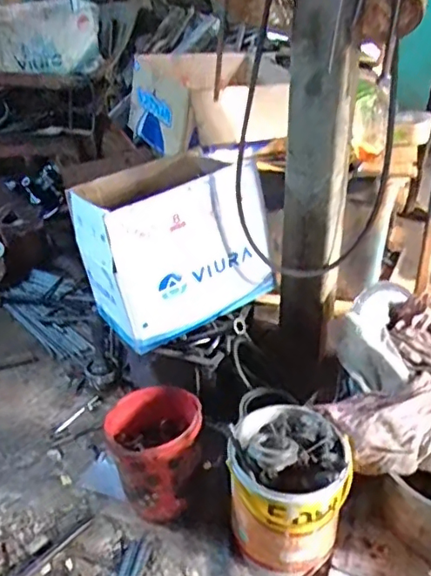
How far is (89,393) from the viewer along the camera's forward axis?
1197 millimetres

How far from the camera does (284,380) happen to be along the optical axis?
125.8cm

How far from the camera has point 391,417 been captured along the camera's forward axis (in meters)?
0.90

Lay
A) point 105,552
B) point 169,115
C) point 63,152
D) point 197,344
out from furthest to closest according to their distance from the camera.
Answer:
point 63,152, point 169,115, point 197,344, point 105,552

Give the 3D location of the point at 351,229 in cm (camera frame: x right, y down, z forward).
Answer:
(30.8, -13.3, 126.2)

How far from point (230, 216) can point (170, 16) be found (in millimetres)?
1341

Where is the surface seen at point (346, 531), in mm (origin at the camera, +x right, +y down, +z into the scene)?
(217, 403, 941)

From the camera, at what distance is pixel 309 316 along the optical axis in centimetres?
118.7

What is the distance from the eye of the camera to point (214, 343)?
3.527 feet

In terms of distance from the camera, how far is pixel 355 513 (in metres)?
0.98

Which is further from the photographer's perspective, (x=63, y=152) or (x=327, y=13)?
(x=63, y=152)

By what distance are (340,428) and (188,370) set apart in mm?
344

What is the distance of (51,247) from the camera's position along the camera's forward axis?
62.46 inches

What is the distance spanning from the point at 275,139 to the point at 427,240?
513 mm

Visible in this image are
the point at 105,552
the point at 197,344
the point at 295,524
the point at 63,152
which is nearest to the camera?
the point at 295,524

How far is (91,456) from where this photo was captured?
108.4 centimetres

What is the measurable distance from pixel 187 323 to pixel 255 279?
16.7 cm

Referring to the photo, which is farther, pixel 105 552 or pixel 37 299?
pixel 37 299

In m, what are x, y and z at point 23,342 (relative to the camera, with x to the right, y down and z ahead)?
(-0.469, 0.134, 1.356)

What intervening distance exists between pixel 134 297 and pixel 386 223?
67.8cm

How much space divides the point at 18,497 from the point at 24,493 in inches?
0.46

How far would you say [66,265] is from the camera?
5.242 ft

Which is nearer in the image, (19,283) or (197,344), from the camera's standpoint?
(197,344)
